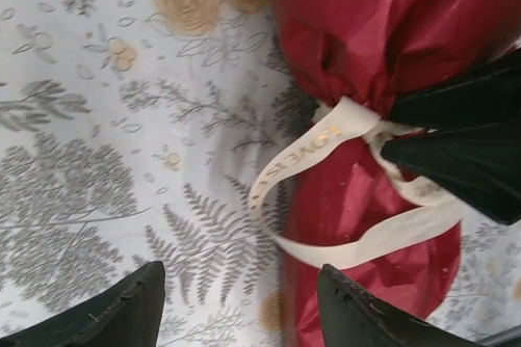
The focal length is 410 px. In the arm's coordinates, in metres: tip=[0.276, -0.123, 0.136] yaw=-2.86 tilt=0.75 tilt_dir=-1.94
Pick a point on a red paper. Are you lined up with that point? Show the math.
Red paper: pixel (370, 34)
Spot straight below the gripper: (141, 196)
Gap right in the image ≈ 0.084 m
Gap up in the image ≈ 0.090 m
Image right, in the arm's axes = (cos(yaw), sin(yaw)) = (cos(-2.86), sin(-2.86)) = (-0.961, -0.278)
Image up, in the arm's axes = (-sin(yaw), cos(yaw)) = (0.278, -0.961)
Move = gap right * image right + gap up * image up = 0.084 * (-0.961, -0.278) + 0.090 * (0.278, -0.961) = (-0.056, -0.110) m
Target = tip + move = (0.276, -0.123) + (-0.056, -0.110) = (0.220, -0.233) m
Distance to move = sqrt((-0.056)^2 + (-0.110)^2) = 0.123 m
Lined up (within 0.02 m)? 0.123 >= 0.02, so no
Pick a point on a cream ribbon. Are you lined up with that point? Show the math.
Cream ribbon: pixel (349, 121)
Spot straight below the gripper: (141, 196)
Gap right in the image ≈ 0.093 m
Gap up in the image ≈ 0.049 m
Image right, in the arm's axes = (cos(yaw), sin(yaw)) = (cos(-2.86), sin(-2.86)) = (-0.961, -0.278)
Image up, in the arm's axes = (-sin(yaw), cos(yaw)) = (0.278, -0.961)
Move = gap right * image right + gap up * image up = 0.093 * (-0.961, -0.278) + 0.049 * (0.278, -0.961) = (-0.076, -0.073) m
Target = tip + move = (0.276, -0.123) + (-0.076, -0.073) = (0.200, -0.196) m
Distance to move = sqrt((-0.076)^2 + (-0.073)^2) = 0.105 m
Lined up (within 0.02 m)? 0.105 >= 0.02, so no
